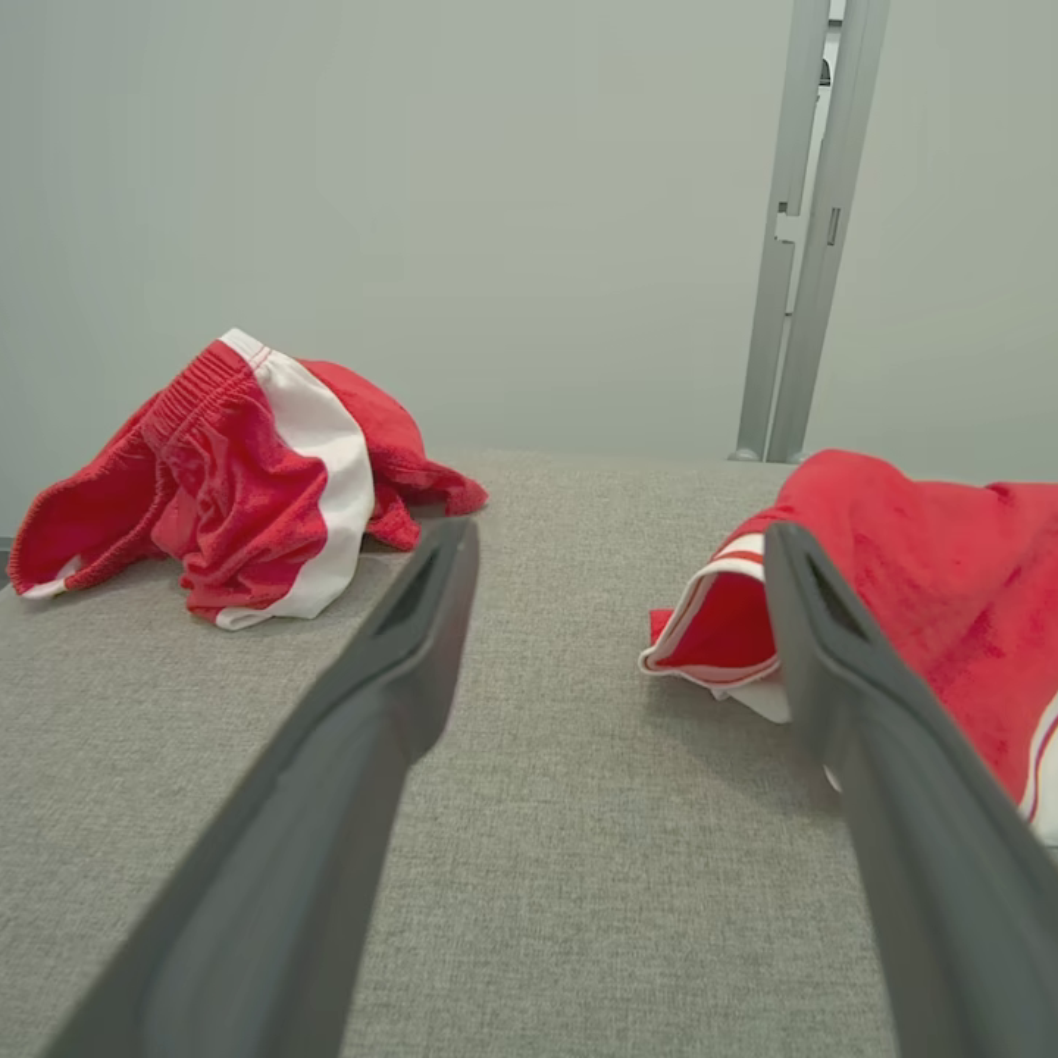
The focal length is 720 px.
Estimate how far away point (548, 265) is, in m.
0.735
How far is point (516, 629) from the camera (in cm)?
31.6
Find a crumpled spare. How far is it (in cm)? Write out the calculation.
Location: (247, 470)
Edge pixels: (137, 411), (315, 613)
Size in pixels = √((315 - 137)² + (613 - 411)²) = 269 px
Actual size ≈ 10.9 cm
Depth = focal length × actual size / size in pixels = 720 × 10.9 / 269 = 29.2 cm
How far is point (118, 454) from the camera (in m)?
0.320
